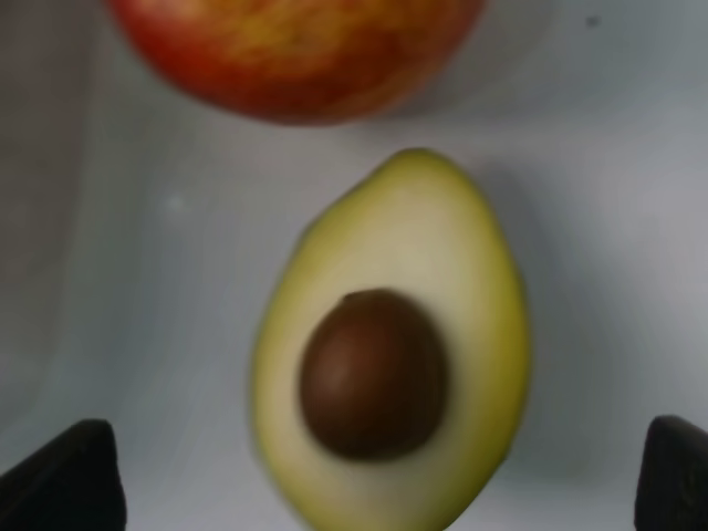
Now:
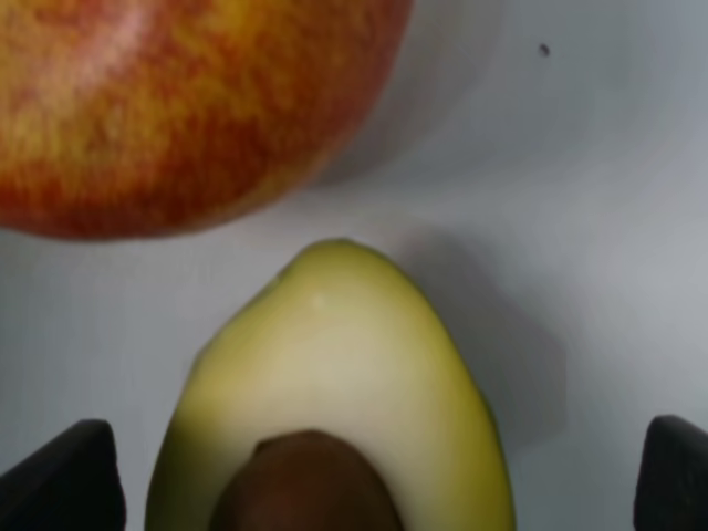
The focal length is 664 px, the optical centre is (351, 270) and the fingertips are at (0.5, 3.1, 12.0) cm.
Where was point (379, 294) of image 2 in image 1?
[447, 191]
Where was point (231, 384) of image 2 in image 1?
[328, 252]
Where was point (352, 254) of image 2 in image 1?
[429, 160]
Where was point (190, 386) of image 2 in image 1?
[295, 254]
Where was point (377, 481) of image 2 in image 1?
[428, 329]
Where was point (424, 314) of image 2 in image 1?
[479, 210]
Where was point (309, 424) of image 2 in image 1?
[383, 284]
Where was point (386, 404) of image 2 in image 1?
[442, 273]
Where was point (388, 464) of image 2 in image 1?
[438, 317]
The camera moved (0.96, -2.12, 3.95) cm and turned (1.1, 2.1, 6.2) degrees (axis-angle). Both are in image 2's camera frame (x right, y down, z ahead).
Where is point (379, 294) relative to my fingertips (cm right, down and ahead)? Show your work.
Match in image 1: (447, 191)
Lens distortion: small
Without the rotation = (447, 191) rotated by (-1.1, -2.1, -6.2) degrees = (414, 196)
Disparity in y = 196 - 294 = -98 px
Pixels from centre = 196 - 270 = -74 px
Depth = (focal length * move down - pixels from centre * move ahead) / disparity = (664 * (-2.12) - (-74) * 3.95) / (-98) = (-1407.68 - (-292.3)) / (-98) = -1115.38 / (-98) = 11.4 cm
Right of the camera = (x - centre x) * depth / focal length = (379 - 351) * 11.4 / 664 = 0.5 cm
Down from the camera = (y - centre y) * depth / focal length = (294 - 270) * 11.4 / 664 = 0.4 cm
Offset = (right, down, depth) - fingertips = (0.5, 0.4, 11.4) - (0.5, 3.1, 12.0) = (0.0, -2.7, -0.6) cm
Would closing now pinch that exact spot? no
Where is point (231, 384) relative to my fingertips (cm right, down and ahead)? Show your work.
Match in image 1: (328, 252)
Lens distortion: small
Without the rotation = (328, 252) rotated by (-1.1, -2.1, -6.2) degrees = (303, 269)
Disparity in y = 269 - 384 = -115 px
Pixels from centre = 269 - 270 = -1 px
Depth = (focal length * move down - pixels from centre * move ahead) / disparity = (664 * (-2.12) - (-1) * 3.95) / (-115) = (-1407.68 - (-3.95)) / (-115) = -1403.73 / (-115) = 12.2 cm
Right of the camera = (x - centre x) * depth / focal length = (231 - 351) * 12.2 / 664 = -2.2 cm
Down from the camera = (y - centre y) * depth / focal length = (384 - 270) * 12.2 / 664 = 2.1 cm
Offset = (right, down, depth) - fingertips = (-2.2, 2.1, 12.2) - (0.5, 3.1, 12.0) = (-2.7, -1.0, 0.2) cm
Would closing now pinch that exact spot? maybe
